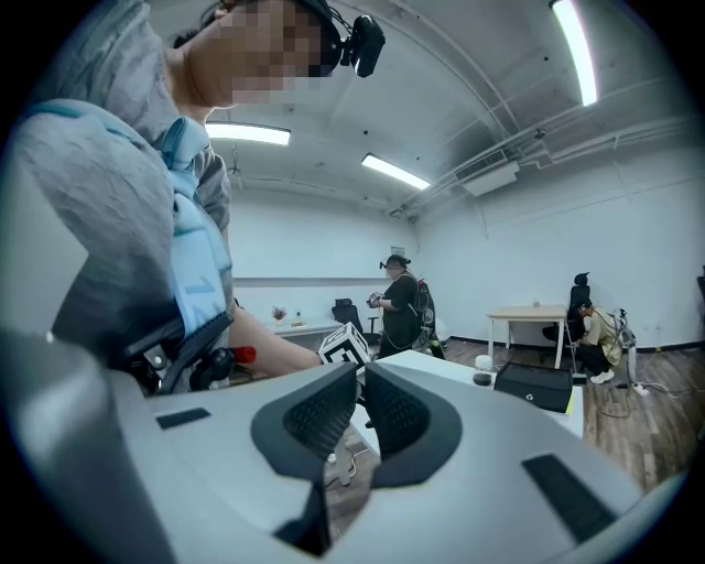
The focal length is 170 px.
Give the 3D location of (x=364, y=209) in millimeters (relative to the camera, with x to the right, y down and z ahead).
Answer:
(165, -1649, 3688)

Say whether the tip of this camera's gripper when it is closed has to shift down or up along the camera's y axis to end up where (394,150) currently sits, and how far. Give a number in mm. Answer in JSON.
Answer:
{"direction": "up", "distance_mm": 2207}

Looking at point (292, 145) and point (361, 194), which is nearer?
point (292, 145)

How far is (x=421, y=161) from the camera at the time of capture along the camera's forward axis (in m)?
2.501

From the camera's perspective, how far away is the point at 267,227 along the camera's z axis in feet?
9.120

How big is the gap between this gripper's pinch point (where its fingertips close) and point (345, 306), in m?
2.780

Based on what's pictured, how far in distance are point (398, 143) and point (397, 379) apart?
311.0cm

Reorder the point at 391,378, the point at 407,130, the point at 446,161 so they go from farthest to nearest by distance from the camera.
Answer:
1. the point at 446,161
2. the point at 407,130
3. the point at 391,378

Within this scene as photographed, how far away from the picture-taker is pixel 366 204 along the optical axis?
368.7cm

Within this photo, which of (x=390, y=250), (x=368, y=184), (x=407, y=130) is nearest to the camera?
(x=407, y=130)

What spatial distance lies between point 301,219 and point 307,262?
871 mm

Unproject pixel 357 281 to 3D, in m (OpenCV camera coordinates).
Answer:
(0.011, 0.013, 3.441)

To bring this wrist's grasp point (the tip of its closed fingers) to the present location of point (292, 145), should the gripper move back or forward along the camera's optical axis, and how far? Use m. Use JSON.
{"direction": "forward", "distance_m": 1.968}

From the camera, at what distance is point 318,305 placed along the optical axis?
3.061 m

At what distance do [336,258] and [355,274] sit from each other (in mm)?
517

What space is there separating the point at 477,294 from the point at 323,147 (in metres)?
3.806

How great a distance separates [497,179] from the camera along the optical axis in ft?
6.364

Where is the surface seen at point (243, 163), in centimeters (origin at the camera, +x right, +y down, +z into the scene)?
(-193.9, -201.6, 218.3)

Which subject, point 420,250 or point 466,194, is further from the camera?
point 420,250

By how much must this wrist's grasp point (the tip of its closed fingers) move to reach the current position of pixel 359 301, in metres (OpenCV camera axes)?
(0.063, 0.369, 3.302)

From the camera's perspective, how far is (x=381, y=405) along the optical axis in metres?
0.082

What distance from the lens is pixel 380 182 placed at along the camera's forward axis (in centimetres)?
311.6

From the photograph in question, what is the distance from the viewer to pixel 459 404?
5.2cm

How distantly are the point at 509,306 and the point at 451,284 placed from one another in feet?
4.342

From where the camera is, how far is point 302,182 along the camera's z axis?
2.851 m

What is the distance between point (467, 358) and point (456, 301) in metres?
1.349

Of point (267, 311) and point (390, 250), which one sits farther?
point (390, 250)
